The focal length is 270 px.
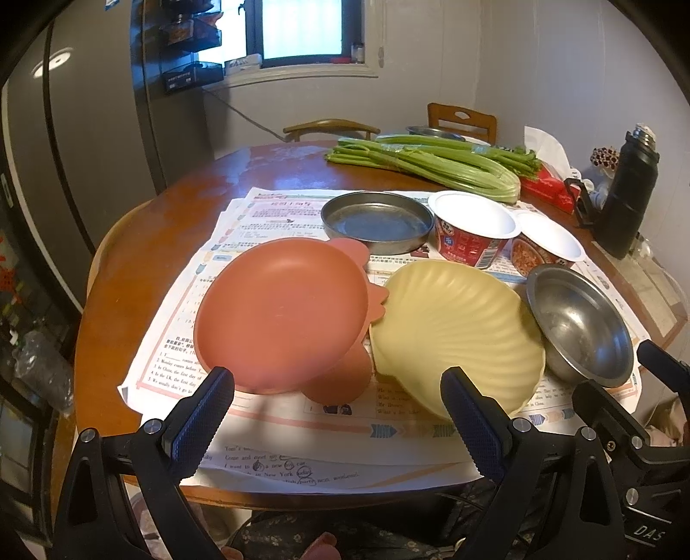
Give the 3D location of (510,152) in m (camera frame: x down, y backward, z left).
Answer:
(-0.292, -0.406, -0.350)

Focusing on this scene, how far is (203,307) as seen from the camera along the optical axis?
0.631ft

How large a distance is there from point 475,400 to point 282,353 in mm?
140

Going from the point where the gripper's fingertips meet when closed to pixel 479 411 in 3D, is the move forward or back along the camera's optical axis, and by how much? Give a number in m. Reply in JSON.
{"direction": "back", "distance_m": 0.058}

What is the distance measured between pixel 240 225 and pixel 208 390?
0.952ft

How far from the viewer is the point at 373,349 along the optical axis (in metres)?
0.18

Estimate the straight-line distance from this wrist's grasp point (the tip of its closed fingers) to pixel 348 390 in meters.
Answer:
0.03

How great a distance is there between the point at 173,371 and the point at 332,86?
4.779 feet

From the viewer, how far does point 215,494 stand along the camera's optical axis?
114mm

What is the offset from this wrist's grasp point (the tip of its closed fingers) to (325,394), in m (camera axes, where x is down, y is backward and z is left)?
(0.026, -0.023, 0.009)

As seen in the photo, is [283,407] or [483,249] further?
[483,249]

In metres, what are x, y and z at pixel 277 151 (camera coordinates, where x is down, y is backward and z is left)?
(-0.380, -0.621, 0.167)

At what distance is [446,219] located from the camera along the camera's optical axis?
234mm

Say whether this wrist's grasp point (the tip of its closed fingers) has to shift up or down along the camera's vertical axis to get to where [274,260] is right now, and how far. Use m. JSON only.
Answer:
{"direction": "up", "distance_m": 0.067}

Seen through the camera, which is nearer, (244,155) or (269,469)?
(269,469)

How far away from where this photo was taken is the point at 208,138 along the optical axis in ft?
3.69

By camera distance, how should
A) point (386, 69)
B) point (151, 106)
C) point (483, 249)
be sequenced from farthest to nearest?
point (386, 69)
point (151, 106)
point (483, 249)

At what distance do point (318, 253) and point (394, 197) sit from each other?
0.588ft

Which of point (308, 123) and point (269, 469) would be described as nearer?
point (269, 469)

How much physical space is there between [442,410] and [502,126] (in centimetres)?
151.0

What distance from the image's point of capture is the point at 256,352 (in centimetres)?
18.7

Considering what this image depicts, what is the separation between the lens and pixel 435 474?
0.13 meters

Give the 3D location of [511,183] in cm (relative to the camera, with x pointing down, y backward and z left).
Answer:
(-19.8, -37.3, -30.5)

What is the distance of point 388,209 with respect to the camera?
0.36 metres

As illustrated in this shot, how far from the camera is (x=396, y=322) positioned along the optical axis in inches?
8.19

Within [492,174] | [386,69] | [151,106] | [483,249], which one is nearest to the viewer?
[483,249]

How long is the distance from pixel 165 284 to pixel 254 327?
5.47 inches
